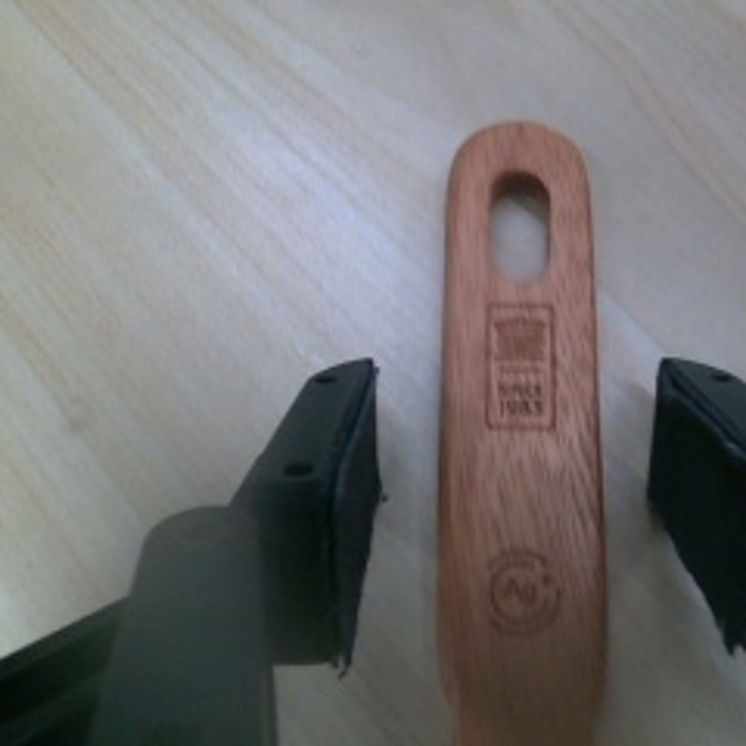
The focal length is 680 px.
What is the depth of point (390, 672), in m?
0.10
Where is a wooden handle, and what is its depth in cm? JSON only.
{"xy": [520, 421], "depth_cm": 10.4}
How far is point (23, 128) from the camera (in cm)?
12.8
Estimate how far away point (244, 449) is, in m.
0.11
